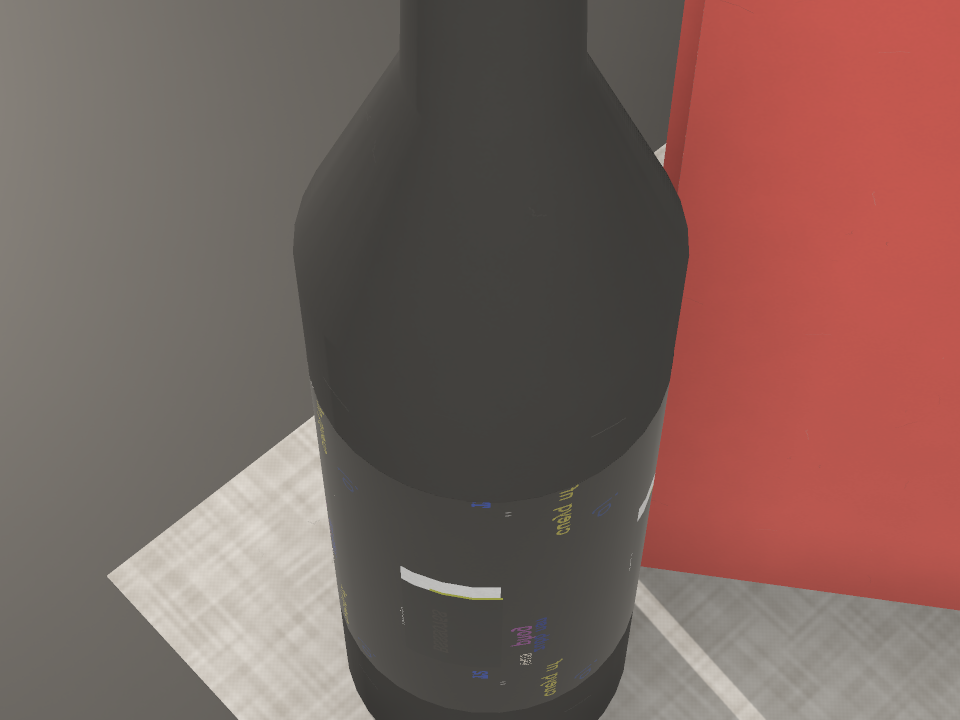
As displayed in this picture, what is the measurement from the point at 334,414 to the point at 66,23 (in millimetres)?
305

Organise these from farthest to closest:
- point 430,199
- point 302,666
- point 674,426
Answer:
point 302,666 → point 674,426 → point 430,199

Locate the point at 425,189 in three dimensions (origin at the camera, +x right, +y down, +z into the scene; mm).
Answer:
(-9, -29, 345)

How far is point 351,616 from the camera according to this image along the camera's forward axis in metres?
0.491

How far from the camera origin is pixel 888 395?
0.464m

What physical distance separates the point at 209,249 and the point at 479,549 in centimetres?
22.5

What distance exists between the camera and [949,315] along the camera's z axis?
0.434m

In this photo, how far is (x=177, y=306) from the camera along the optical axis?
0.602m

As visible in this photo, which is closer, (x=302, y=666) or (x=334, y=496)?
(x=334, y=496)

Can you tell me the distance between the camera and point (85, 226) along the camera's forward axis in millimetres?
618

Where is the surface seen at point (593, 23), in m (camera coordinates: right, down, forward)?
(0.037, -0.110, 0.661)

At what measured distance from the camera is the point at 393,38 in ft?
2.156

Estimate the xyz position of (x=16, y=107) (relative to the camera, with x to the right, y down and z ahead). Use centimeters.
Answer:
(-14.7, -8.0, 64.2)

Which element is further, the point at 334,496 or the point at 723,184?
the point at 334,496

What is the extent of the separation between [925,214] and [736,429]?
9.8 centimetres

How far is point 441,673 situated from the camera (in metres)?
0.476

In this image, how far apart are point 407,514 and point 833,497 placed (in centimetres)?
14.2

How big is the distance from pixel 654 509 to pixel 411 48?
226 millimetres

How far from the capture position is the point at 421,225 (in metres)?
0.349

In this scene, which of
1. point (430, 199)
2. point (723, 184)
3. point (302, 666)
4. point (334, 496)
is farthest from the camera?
point (302, 666)

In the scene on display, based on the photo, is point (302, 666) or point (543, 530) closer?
point (543, 530)

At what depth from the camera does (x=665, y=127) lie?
638 millimetres

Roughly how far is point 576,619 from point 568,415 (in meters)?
0.097
